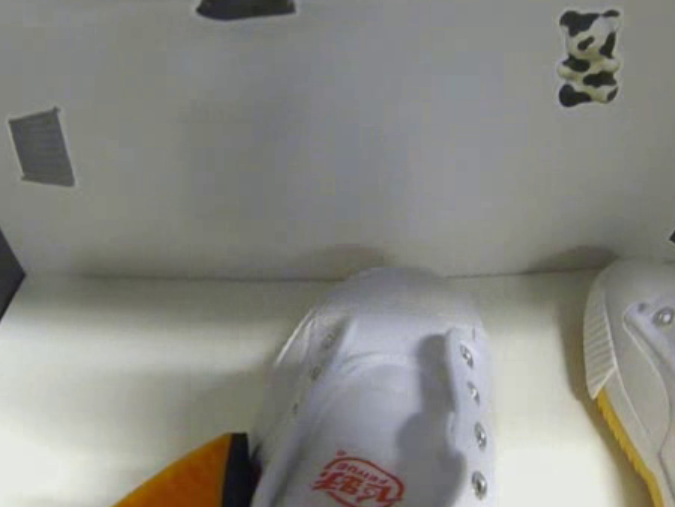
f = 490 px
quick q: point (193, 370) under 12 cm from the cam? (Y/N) N.
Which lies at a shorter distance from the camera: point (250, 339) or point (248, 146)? point (248, 146)
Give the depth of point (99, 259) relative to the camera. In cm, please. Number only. 24
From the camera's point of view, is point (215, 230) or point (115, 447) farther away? point (215, 230)
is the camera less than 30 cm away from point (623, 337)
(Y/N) Y.
